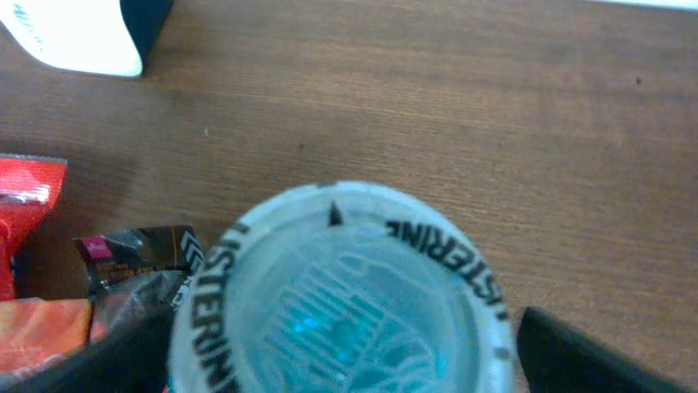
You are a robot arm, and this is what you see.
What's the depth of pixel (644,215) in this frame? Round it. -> Approximately 23 centimetres.
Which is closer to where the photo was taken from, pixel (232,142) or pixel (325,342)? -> Pixel (325,342) sits closer.
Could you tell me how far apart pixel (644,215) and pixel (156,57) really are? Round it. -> I'd say 37 centimetres.
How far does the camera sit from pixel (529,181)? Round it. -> The camera is 24 centimetres from pixel (529,181).
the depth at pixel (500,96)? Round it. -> 26 centimetres from the camera.
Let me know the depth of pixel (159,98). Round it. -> Maybe 26 centimetres.
